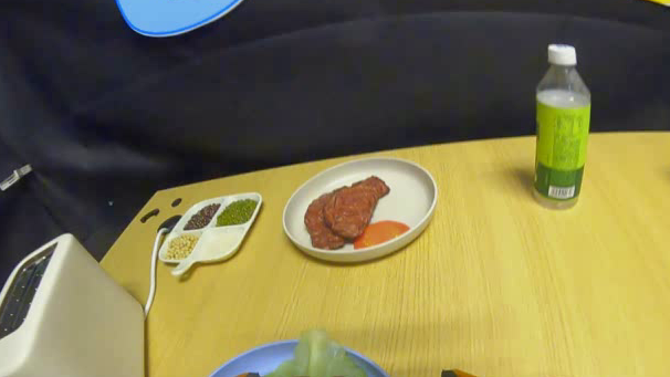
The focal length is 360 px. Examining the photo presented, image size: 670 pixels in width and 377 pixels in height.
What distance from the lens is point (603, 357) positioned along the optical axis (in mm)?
206

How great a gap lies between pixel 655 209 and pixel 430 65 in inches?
16.72

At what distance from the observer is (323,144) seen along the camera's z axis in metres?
0.682

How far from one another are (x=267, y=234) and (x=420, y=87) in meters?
0.375

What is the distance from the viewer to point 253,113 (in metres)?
0.664

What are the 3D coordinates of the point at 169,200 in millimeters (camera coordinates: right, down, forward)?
(-356, 20, 727)

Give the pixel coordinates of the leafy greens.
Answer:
(323, 357)

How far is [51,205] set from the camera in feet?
2.562

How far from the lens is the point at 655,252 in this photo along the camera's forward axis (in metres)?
0.272

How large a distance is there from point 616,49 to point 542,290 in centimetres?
55.6

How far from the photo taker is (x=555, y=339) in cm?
24.1

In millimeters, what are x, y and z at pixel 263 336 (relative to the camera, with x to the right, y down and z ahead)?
(-76, 173, 341)

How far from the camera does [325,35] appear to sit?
21.92 inches

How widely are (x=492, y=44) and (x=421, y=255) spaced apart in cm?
42.5

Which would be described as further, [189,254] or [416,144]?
[416,144]

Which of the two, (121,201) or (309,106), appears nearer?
(309,106)

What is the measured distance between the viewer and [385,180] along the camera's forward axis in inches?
20.61

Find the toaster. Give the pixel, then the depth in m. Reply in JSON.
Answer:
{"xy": [61, 346], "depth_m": 0.213}
